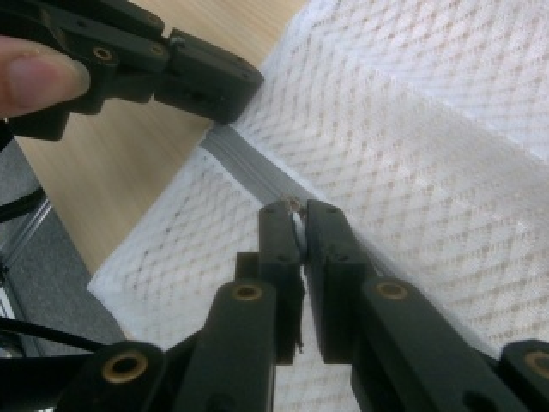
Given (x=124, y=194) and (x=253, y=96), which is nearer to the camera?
(x=253, y=96)

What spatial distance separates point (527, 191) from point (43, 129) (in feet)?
0.53

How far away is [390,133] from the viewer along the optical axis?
13.8 centimetres

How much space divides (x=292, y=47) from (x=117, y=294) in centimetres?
12.9

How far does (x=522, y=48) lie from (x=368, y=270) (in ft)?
0.34

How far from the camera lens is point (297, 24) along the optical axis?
16.0 cm

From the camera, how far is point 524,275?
0.12 m

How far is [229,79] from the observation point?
0.471 ft

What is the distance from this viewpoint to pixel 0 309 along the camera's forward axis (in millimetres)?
995

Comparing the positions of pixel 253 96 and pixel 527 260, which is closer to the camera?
pixel 527 260

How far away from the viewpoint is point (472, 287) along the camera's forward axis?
0.394ft

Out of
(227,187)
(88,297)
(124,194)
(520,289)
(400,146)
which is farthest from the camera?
(88,297)

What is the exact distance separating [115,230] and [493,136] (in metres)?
0.17

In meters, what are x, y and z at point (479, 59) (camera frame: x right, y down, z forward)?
(0.071, -0.051, 0.131)

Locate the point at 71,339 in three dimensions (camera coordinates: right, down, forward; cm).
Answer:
(-20.3, 13.3, 36.4)

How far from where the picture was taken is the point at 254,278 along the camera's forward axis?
0.07 meters

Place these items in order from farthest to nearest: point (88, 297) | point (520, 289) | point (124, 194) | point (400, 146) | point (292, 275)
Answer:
1. point (88, 297)
2. point (124, 194)
3. point (400, 146)
4. point (520, 289)
5. point (292, 275)

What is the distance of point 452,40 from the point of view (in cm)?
13.6

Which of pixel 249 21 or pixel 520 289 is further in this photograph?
pixel 249 21

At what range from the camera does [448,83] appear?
0.13 meters

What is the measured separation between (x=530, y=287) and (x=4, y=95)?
156 millimetres

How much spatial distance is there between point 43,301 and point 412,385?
1117mm

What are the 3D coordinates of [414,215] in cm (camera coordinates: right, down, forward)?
(4.8, 0.3, 13.1)
